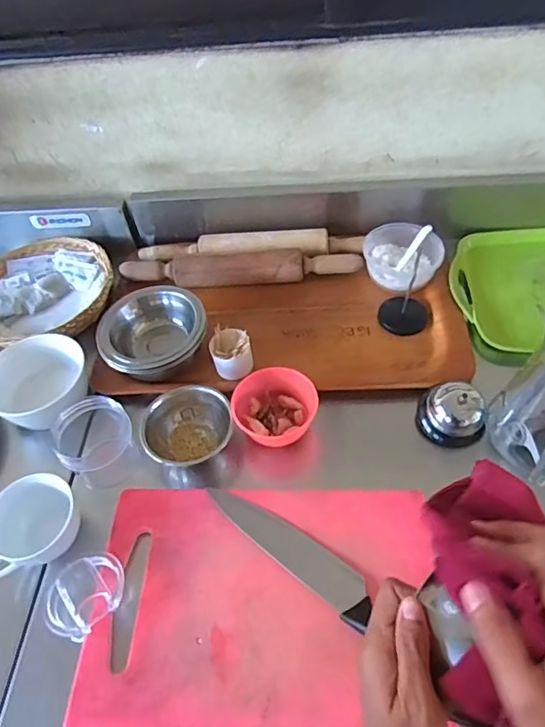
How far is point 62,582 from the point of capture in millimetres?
576

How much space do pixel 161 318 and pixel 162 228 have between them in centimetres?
23.2

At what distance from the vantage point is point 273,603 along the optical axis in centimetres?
54.5

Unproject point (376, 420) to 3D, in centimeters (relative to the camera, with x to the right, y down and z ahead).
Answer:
(26.6, 14.5, 137.6)

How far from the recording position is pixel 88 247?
3.012 ft

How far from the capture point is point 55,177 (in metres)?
0.903

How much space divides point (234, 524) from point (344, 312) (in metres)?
0.355

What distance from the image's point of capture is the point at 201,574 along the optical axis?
1.871 ft

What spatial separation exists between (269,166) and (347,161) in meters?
0.122

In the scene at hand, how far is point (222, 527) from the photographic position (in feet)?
1.968

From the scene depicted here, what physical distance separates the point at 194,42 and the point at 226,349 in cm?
42.2

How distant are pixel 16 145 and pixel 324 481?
3.354ft

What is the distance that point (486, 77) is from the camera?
28.69 inches

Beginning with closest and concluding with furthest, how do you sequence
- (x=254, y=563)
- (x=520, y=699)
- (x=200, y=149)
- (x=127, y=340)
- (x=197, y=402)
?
(x=520, y=699)
(x=254, y=563)
(x=197, y=402)
(x=127, y=340)
(x=200, y=149)

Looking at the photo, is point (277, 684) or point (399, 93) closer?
point (277, 684)

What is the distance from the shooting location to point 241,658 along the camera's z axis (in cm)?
51.7

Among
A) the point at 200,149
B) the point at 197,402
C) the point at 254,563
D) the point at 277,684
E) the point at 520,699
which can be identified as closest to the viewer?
the point at 520,699

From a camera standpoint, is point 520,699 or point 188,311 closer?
point 520,699

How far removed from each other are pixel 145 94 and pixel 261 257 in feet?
0.937

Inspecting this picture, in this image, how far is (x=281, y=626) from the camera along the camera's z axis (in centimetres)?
53.2

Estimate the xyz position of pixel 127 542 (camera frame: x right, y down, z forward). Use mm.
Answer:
(-161, 199, 599)

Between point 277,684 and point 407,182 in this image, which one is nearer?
point 277,684

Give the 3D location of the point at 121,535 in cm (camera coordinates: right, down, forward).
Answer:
(-17.0, 19.3, 60.5)
